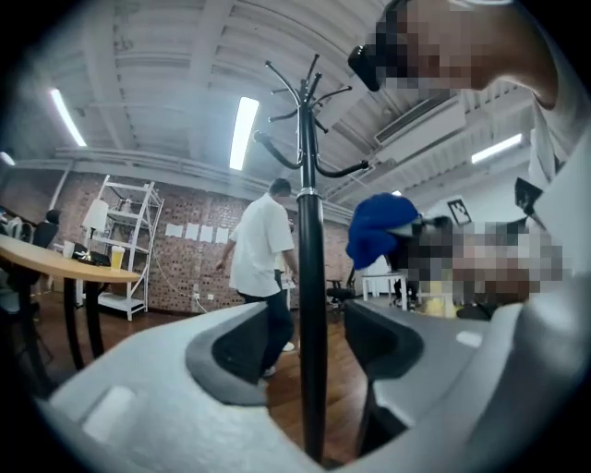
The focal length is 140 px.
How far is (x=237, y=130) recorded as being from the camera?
126.6cm

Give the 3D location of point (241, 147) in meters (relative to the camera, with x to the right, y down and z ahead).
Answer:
(-0.715, -1.099, 1.505)

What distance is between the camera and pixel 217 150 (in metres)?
2.026

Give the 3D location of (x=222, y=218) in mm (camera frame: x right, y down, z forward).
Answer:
(-1414, -305, 2375)

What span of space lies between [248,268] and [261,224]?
26.6cm

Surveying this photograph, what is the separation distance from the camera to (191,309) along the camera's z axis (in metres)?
1.740

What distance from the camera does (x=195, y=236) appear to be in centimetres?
206.3

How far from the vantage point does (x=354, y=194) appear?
9.918 feet

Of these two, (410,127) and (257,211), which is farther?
(410,127)

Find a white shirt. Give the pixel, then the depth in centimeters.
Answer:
(259,250), 78.7 centimeters

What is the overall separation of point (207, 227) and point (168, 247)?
739 mm

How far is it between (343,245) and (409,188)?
2387mm

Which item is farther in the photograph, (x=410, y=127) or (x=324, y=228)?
(x=324, y=228)

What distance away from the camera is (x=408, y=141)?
1470mm

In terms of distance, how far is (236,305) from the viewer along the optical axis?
6.984 feet

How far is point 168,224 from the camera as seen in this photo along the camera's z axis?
72.85 inches

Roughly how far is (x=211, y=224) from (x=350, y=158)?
282.1cm

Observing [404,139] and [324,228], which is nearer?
[404,139]
